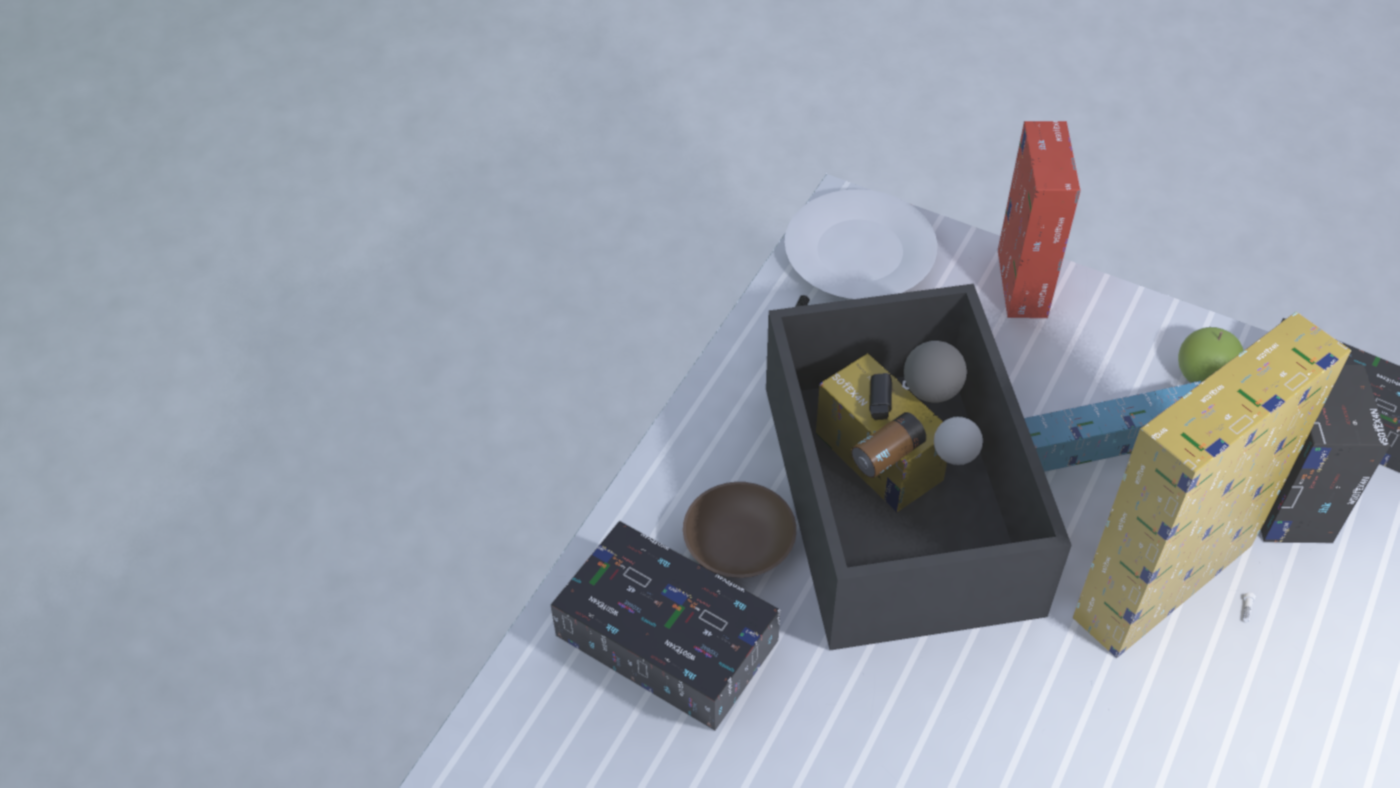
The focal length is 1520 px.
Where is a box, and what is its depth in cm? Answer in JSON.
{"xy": [857, 423], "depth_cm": 140.5}
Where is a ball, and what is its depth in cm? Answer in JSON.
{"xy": [958, 441], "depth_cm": 134.7}
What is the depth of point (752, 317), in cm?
158.8
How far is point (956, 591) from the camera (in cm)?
129.9
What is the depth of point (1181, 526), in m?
1.19
